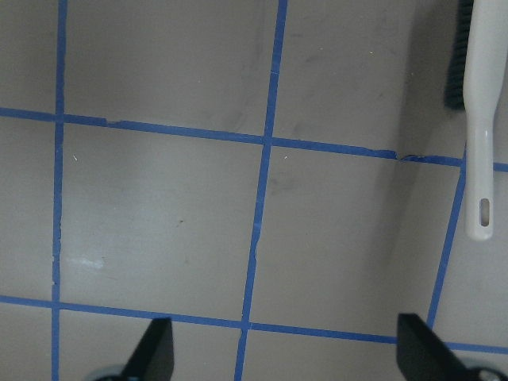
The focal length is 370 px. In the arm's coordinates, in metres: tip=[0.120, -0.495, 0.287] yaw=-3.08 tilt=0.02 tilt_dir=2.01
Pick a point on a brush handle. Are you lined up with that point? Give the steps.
Brush handle: pixel (487, 44)
Spot straight below the gripper: (266, 211)
Gap right in the picture ≈ 0.217 m
Gap up in the picture ≈ 0.173 m
Picture right, in the arm's axes = (cos(yaw), sin(yaw)) = (cos(-3.08), sin(-3.08)) = (-0.998, -0.062)
Picture up, in the arm's axes = (-sin(yaw), cos(yaw)) = (0.062, -0.998)
Move = gap right · picture right + gap up · picture up = 0.217 · (-0.998, -0.062) + 0.173 · (0.062, -0.998) = (-0.206, -0.186) m
New position = tip + move = (0.120, -0.495) + (-0.206, -0.186) = (-0.086, -0.681) m
Length of the move = √((-0.206)² + (-0.186)²) = 0.278 m
Lined up (within 0.02 m)? 0.278 ≥ 0.02, so no
